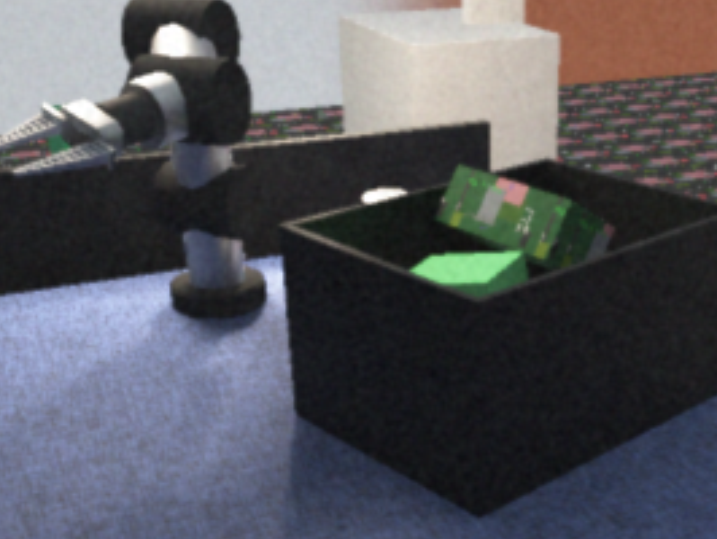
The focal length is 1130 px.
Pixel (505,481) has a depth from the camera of 41.7 in.
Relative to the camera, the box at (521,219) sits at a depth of 47.2 in.
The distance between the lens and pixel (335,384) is 46.9 in.
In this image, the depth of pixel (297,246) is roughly 46.5 in.
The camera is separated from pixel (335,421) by 47.6 in.
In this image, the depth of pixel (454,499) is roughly 42.3 in.
